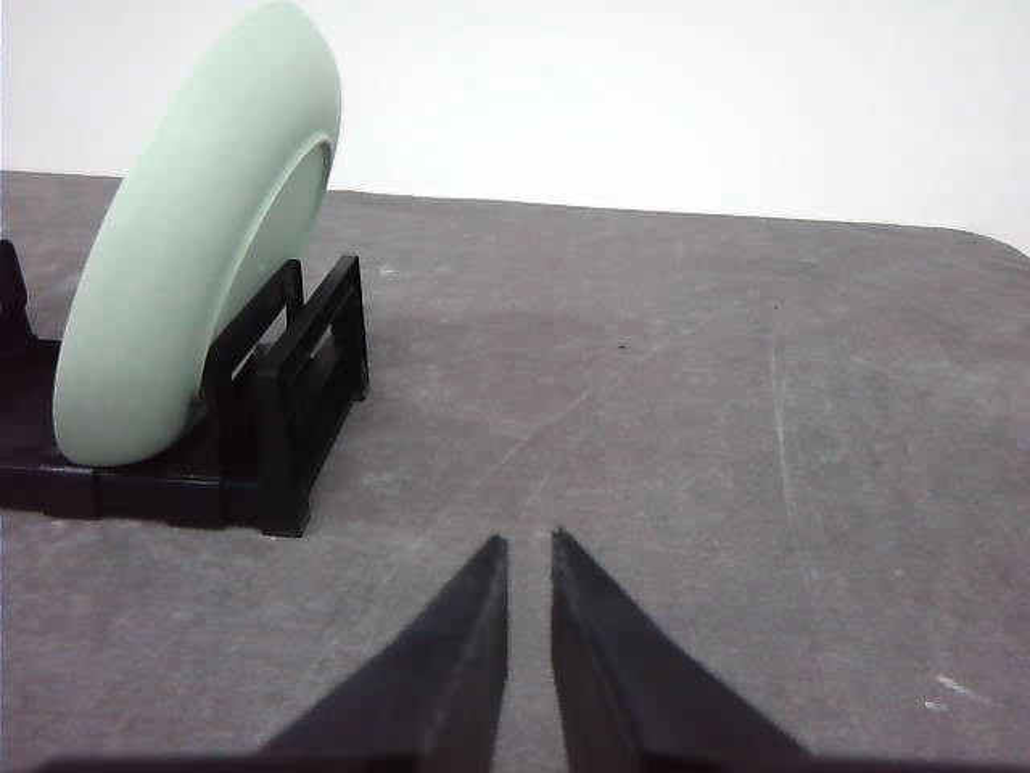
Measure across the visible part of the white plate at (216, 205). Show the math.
Actual span ≈ 17.5 cm
Edge pixels: (64, 453), (323, 39)
Apparent span = √((323 − 64)² + (453 − 39)²) = 488 px
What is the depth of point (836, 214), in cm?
69.8
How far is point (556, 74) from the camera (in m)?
0.65
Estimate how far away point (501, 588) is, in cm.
10.5
